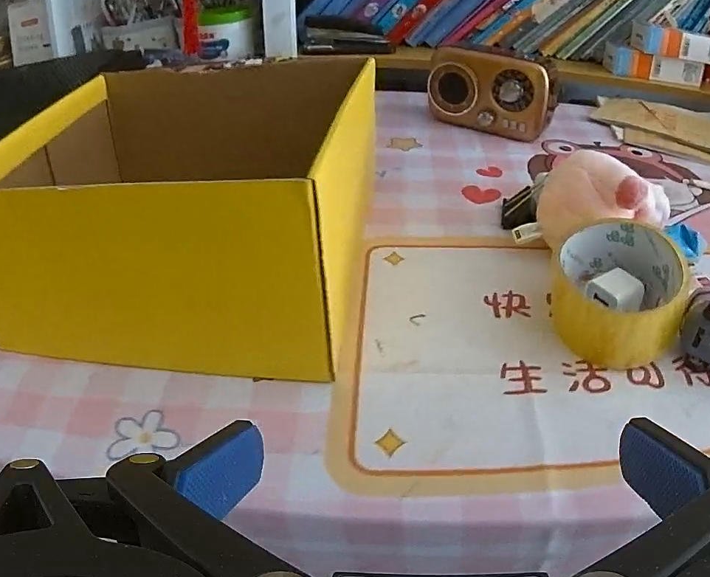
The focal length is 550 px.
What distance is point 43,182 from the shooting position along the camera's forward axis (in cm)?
35.2

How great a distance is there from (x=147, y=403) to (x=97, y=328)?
51 mm

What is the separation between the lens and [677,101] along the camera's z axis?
0.65m

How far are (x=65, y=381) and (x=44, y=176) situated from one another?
0.16 meters

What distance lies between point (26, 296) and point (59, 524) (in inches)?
10.01

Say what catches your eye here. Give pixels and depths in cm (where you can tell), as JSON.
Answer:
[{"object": "open yellow cardboard box", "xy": [162, 254], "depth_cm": 24.7}, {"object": "yellow tape roll", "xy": [619, 299]}, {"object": "brown retro radio", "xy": [490, 92], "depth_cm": 53.2}, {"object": "pink plush toy", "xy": [597, 199], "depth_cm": 32.3}]

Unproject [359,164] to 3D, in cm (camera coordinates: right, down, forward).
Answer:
(0.2, -8.0, 35.1)

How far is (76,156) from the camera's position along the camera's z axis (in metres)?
0.39

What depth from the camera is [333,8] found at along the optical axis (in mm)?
711

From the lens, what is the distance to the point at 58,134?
1.182 feet

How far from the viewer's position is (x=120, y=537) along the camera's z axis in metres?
0.09

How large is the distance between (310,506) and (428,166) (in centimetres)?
35.1

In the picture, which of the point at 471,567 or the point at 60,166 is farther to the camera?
the point at 60,166

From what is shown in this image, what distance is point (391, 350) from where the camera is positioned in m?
0.31

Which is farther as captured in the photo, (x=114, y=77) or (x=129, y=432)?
(x=114, y=77)

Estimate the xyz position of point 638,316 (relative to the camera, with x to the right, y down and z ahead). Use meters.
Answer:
(0.145, 0.015, 0.257)

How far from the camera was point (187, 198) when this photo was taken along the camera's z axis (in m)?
0.23

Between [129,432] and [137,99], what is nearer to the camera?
[129,432]
